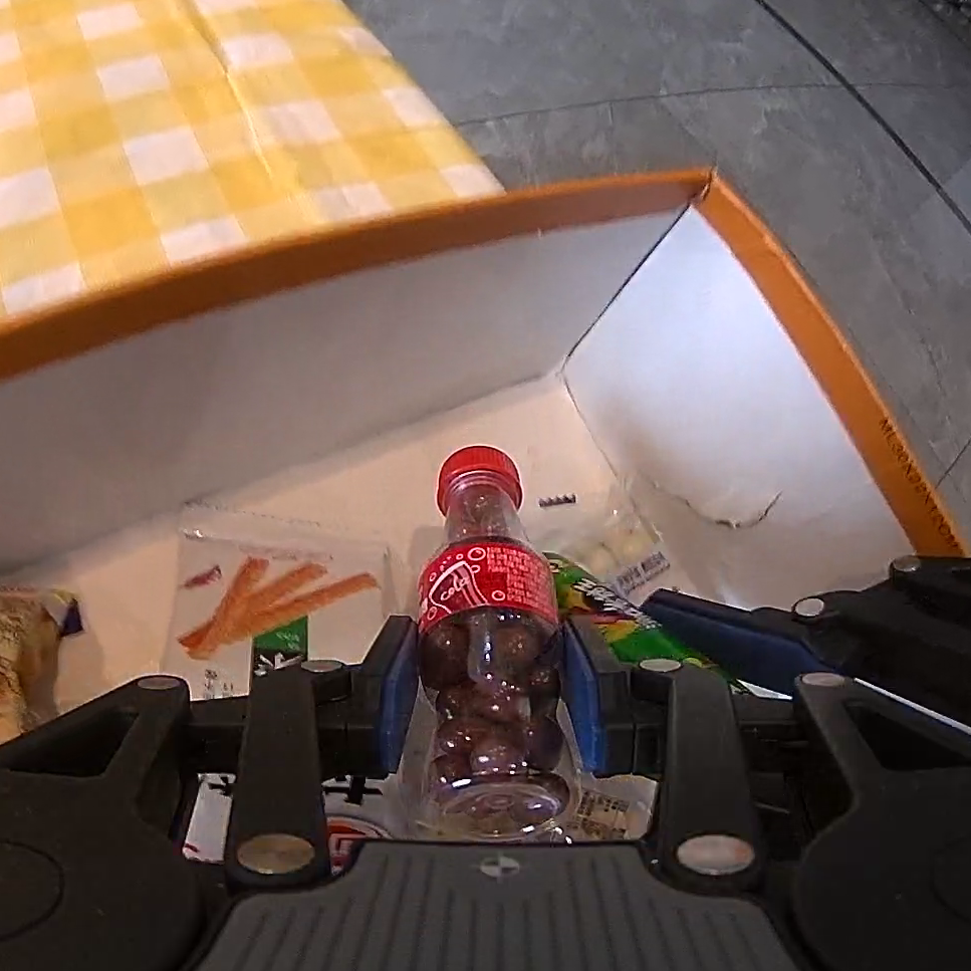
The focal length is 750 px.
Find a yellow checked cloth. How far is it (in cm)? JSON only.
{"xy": [23, 119], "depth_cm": 24.6}
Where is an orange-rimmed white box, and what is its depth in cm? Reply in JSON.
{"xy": [294, 260], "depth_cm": 13.5}
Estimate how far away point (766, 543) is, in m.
0.234
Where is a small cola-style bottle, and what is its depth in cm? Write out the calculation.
Pixel: (490, 652)
Endpoints: (417, 642), (560, 634)
Apparent span = √((560 − 417)² + (642 − 634)²) = 143 px
Real span ≈ 2.6 cm
Distance = focal length × real span / apparent span = 750 × 2.6 / 143 = 13.6 cm
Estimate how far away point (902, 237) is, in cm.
127.0
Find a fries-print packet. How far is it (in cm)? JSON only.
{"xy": [274, 591], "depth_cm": 21.1}
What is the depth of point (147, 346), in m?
0.132
